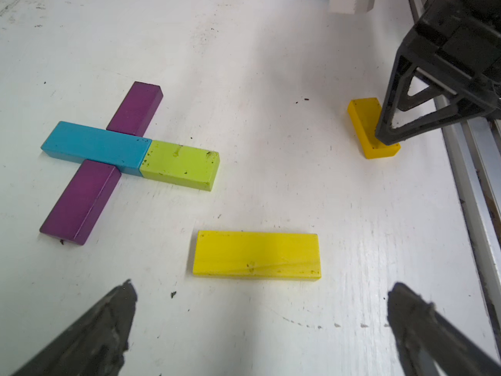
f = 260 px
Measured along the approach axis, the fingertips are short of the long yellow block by 7.3 cm.
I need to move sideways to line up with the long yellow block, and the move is 0.4 cm left.
